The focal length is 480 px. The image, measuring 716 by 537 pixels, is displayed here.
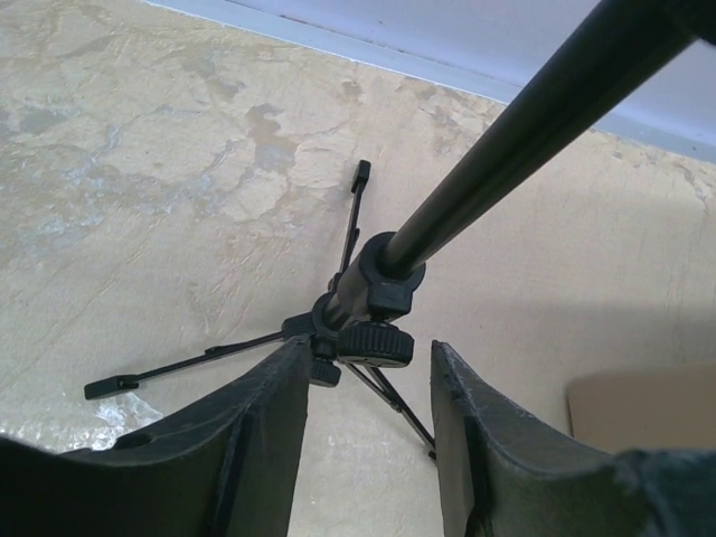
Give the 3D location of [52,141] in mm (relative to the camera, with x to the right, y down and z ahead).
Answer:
(-168, -70, 278)

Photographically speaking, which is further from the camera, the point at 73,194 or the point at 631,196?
the point at 631,196

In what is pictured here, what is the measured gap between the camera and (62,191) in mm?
272

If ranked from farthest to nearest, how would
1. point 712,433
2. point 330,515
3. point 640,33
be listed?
point 330,515 → point 712,433 → point 640,33

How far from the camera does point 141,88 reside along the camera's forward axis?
0.30 m

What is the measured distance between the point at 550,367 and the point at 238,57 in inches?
11.37

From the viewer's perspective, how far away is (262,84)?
1.042ft

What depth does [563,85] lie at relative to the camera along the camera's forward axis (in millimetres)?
63

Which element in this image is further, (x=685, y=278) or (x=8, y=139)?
(x=685, y=278)

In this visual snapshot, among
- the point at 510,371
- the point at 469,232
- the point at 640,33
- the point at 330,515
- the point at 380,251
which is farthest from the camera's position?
the point at 469,232

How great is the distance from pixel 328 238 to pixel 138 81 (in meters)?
0.15

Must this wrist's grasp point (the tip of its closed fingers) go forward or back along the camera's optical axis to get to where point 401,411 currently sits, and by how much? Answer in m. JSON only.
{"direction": "forward", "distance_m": 0.130}

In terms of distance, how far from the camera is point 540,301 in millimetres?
322

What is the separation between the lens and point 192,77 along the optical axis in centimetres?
30.8

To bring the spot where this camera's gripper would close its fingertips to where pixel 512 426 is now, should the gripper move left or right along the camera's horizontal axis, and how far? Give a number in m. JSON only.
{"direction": "right", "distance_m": 0.023}

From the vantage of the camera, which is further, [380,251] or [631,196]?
[631,196]

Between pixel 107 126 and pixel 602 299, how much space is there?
34.0cm

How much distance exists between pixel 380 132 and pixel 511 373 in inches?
7.18

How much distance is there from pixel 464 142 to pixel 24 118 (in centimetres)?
26.8

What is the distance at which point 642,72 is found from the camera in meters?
0.06

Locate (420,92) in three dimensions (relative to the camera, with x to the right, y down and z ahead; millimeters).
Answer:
(45, -127, 345)

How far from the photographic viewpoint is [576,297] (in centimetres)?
32.9

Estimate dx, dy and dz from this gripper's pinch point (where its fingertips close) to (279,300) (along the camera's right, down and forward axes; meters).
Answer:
(-0.049, -0.007, 0.134)

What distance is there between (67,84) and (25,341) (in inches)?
5.81

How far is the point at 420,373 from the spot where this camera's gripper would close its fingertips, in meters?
0.15

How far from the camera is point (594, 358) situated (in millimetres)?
319

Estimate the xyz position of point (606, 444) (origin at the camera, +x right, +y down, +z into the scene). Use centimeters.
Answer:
(14.2, 10.1, 26.1)
